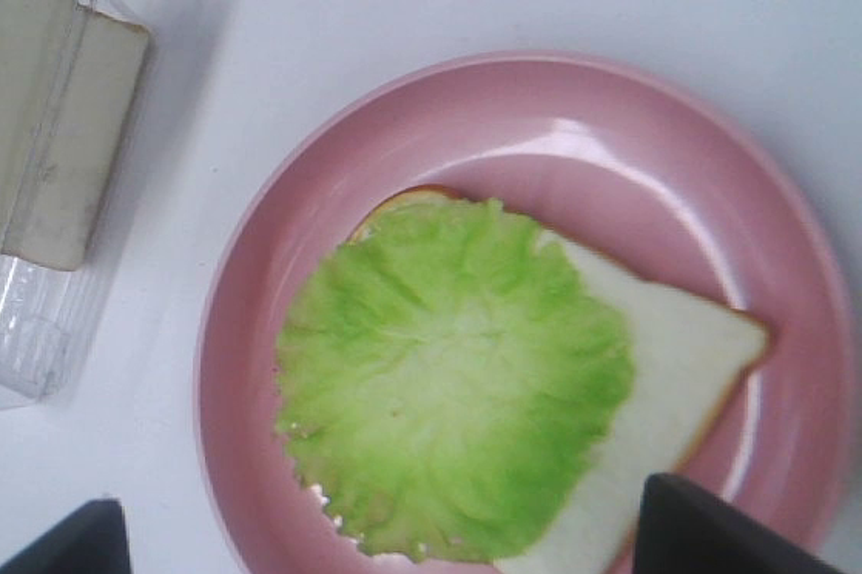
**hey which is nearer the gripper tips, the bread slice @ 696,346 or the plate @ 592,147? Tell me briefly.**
That's the bread slice.

